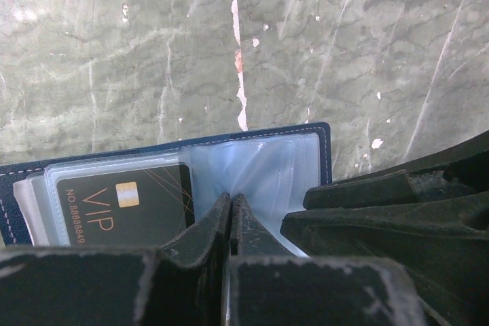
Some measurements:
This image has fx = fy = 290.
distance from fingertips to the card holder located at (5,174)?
9.9 centimetres
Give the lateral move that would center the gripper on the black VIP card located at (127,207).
4.7 centimetres to the left
